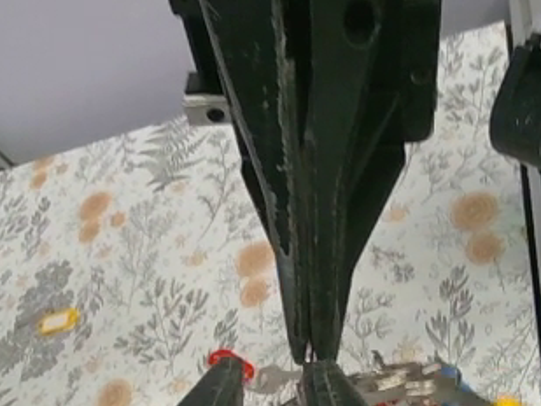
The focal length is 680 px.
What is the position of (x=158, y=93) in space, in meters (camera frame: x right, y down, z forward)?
(-0.143, -0.138, 0.899)

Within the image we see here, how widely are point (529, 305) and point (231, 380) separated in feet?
1.34

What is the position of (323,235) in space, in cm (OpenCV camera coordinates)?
(1.2, 0.8, 16.3)

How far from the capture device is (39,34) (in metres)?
0.85

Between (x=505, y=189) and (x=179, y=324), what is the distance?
31.1cm

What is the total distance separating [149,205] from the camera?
765 mm

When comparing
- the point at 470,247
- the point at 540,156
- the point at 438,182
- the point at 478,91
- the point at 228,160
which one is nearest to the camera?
the point at 540,156

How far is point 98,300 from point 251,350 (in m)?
0.21

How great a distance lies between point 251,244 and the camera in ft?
2.14

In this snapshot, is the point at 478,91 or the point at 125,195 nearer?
the point at 478,91

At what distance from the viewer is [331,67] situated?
159 mm

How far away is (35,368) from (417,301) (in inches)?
15.49

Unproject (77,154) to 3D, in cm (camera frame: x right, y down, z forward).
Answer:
(-25.1, -6.1, 90.7)

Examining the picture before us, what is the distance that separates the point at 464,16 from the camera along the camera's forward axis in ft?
2.51

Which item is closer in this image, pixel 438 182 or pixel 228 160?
pixel 438 182

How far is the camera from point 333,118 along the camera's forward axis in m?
0.16

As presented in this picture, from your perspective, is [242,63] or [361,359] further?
[361,359]

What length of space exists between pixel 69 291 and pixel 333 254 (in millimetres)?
620

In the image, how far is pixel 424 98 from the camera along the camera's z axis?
0.671 ft

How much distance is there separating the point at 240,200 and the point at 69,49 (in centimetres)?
32.8

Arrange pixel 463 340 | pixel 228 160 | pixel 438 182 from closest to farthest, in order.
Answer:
pixel 463 340 → pixel 438 182 → pixel 228 160

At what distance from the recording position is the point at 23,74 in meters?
0.91

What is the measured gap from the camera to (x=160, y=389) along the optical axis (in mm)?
586
